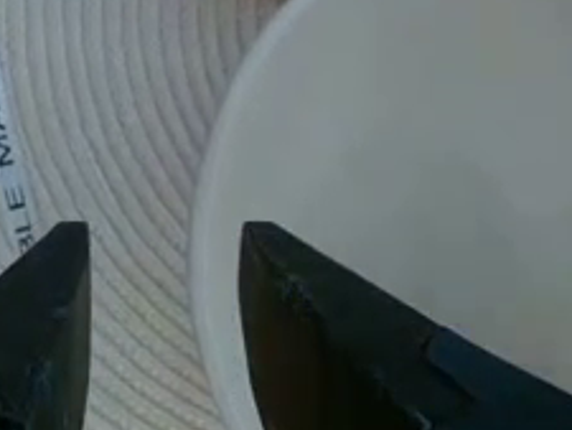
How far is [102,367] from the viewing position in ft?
0.752

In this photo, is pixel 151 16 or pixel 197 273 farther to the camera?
pixel 151 16

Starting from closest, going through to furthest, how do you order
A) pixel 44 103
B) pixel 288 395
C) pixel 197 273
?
pixel 288 395
pixel 197 273
pixel 44 103

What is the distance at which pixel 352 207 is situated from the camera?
24.7 cm

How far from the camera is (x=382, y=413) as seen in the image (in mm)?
70

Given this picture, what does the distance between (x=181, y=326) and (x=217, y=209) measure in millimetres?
76

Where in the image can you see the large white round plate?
(542, 156)

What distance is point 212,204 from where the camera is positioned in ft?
0.548

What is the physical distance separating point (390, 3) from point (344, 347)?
5.33 inches

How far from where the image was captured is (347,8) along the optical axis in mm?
185

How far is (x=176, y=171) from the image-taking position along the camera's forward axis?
9.23 inches

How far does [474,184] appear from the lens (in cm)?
25.7

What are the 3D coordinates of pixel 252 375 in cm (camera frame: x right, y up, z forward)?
(-0.4, -1.9, 10.2)

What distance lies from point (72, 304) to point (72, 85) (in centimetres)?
15.6

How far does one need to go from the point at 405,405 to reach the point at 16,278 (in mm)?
41

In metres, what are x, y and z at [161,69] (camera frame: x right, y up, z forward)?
(-0.036, 0.041, 0.232)

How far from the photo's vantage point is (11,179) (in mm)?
220

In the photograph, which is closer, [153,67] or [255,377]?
[255,377]

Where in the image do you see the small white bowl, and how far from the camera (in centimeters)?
[527,222], 26.1 centimeters
